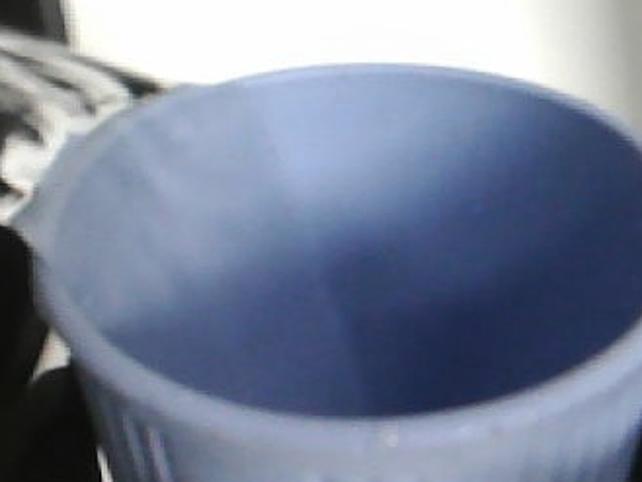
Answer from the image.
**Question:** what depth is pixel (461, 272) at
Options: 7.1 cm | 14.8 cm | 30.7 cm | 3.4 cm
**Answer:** 14.8 cm

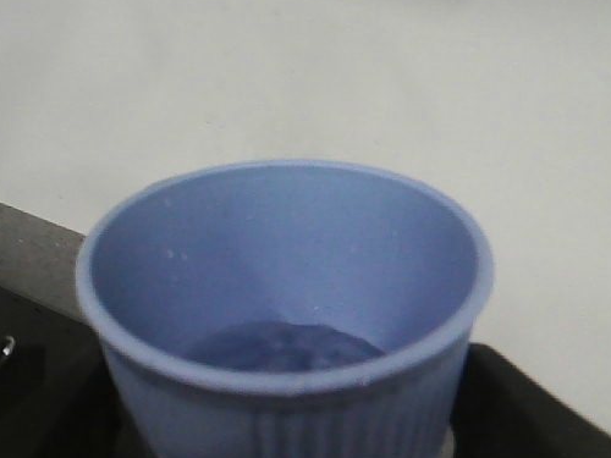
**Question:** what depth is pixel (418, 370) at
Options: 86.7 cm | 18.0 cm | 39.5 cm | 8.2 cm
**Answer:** 8.2 cm

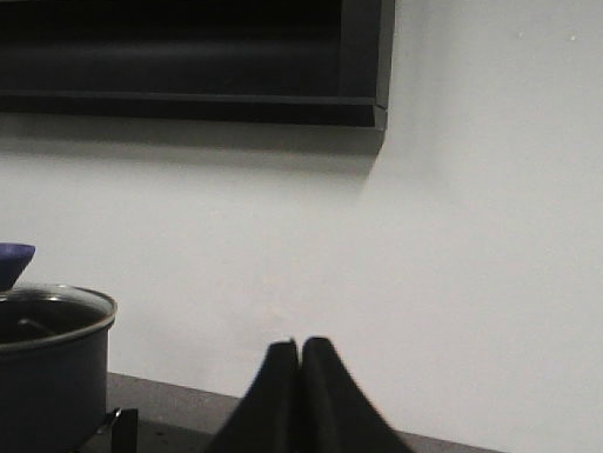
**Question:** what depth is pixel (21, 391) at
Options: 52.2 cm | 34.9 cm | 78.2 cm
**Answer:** 34.9 cm

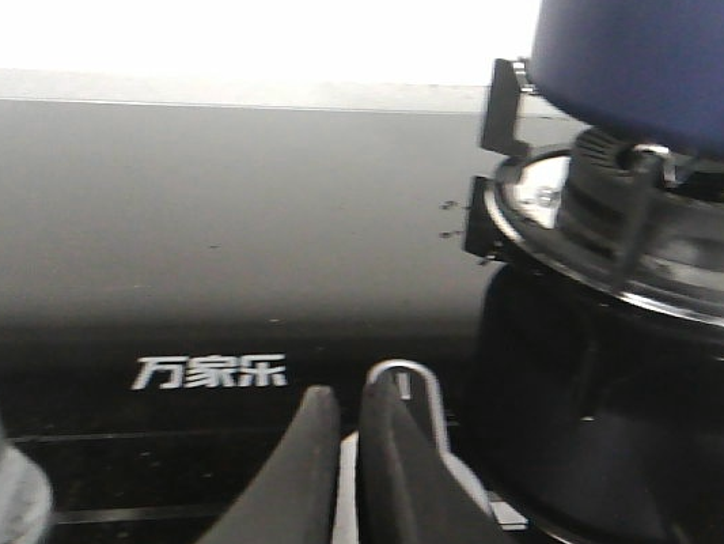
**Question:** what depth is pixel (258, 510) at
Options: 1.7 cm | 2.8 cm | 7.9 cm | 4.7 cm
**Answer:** 7.9 cm

